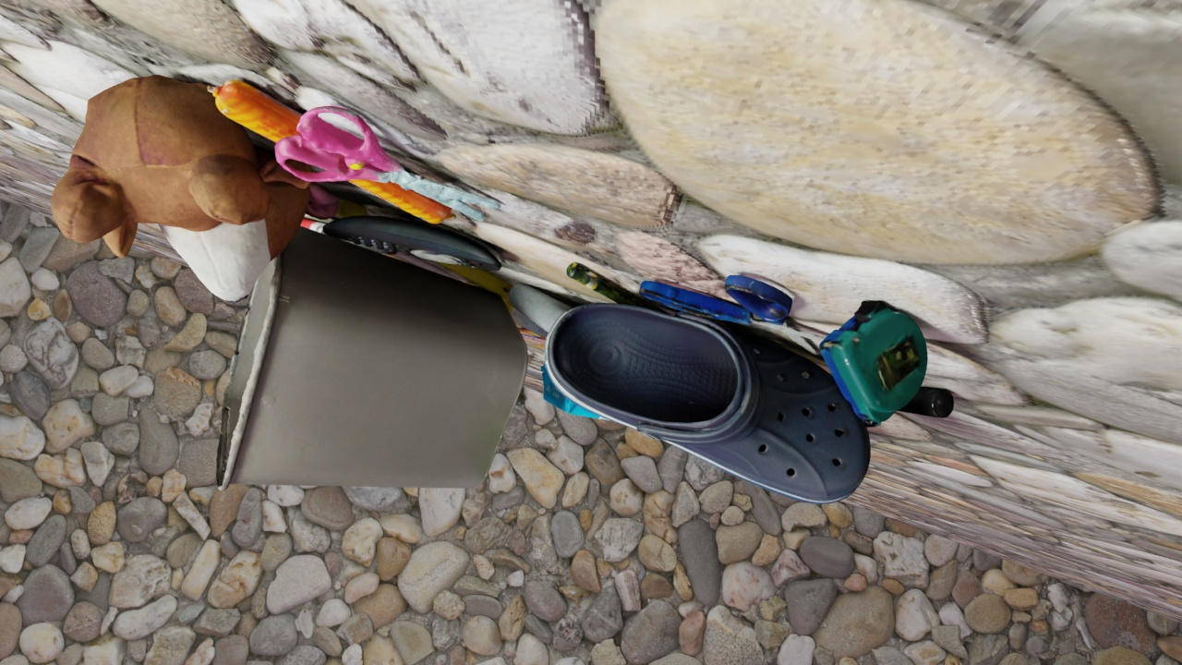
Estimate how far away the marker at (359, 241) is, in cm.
81.6
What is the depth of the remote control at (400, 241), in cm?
64.8
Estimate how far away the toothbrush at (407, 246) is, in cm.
73.5
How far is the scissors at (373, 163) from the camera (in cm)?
49.2
